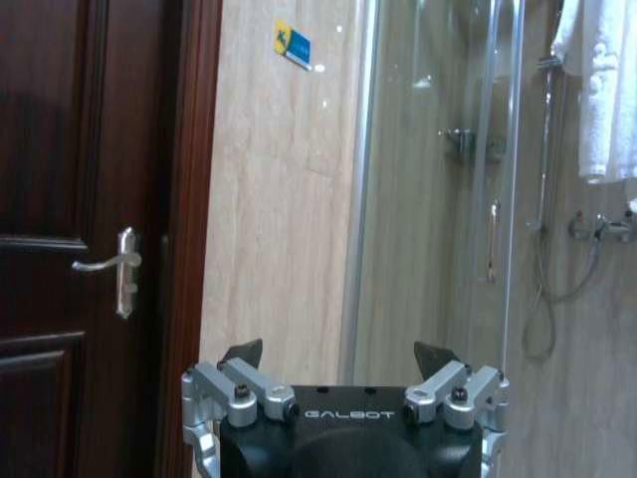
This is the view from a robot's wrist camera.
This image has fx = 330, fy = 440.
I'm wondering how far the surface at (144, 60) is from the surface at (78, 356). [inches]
About 19.4 in, straight-line.
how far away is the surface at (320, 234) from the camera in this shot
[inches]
It's 38.4 in away.
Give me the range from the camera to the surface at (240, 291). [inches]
The surface at (240, 291) sits about 31.4 in away.
